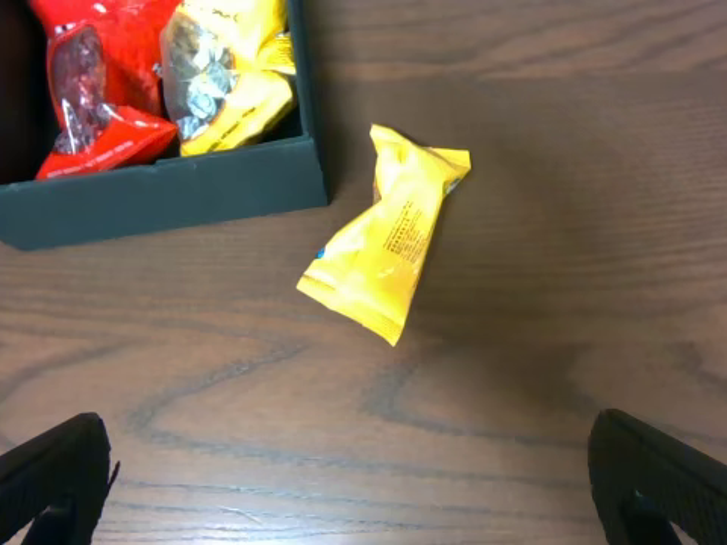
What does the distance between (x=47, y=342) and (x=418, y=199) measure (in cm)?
24.3

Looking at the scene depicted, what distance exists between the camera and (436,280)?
0.298m

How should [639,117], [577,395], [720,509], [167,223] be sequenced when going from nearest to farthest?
[720,509] → [577,395] → [167,223] → [639,117]

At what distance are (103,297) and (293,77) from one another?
0.178 metres

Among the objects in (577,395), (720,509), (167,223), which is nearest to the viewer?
(720,509)

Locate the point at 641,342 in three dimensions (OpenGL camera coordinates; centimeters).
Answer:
(15.7, -4.0, -28.4)

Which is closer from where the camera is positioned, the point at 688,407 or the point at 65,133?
the point at 688,407

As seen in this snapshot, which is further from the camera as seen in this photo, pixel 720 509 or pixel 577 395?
pixel 577 395

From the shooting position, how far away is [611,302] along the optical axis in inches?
11.45

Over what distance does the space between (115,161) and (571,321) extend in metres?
0.283

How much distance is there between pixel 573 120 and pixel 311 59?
18.3cm

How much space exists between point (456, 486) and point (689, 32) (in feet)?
1.107

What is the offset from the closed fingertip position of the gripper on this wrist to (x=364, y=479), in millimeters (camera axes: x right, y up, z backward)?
(5, -78, -173)

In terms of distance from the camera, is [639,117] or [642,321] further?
[639,117]

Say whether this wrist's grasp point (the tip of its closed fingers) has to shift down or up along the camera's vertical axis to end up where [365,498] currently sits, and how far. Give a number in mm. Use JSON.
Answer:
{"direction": "down", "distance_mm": 88}

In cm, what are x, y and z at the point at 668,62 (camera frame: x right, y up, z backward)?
(20.5, 14.1, -33.6)

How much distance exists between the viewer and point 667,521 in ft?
0.249

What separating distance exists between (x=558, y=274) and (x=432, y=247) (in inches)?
2.97

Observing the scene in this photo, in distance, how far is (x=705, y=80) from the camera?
33.1cm

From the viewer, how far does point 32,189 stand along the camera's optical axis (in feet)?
0.772

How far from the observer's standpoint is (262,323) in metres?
0.294

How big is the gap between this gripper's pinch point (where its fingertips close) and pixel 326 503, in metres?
0.193

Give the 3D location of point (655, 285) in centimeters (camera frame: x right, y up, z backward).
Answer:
(17.0, -0.8, -29.3)

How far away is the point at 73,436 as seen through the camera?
8.4cm

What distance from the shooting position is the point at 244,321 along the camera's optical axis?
11.58 inches

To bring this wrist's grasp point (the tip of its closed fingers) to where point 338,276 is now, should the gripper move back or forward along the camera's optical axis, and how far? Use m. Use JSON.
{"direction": "forward", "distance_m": 0.185}

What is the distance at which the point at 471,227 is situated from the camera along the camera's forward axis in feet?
1.007
